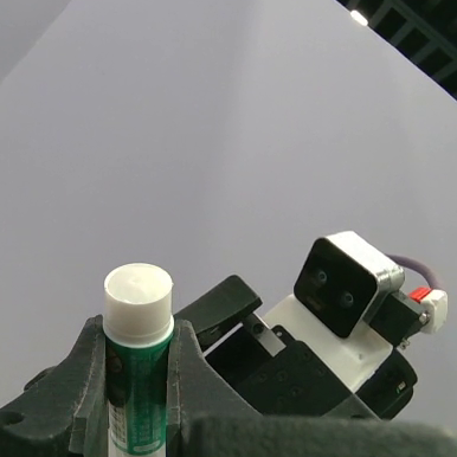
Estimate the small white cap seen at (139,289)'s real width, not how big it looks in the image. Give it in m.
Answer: 0.017 m
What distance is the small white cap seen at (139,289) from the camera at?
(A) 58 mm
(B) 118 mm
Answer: B
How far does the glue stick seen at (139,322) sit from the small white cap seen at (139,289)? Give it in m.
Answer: 0.008 m
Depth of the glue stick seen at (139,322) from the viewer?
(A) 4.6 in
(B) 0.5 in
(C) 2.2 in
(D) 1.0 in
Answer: A
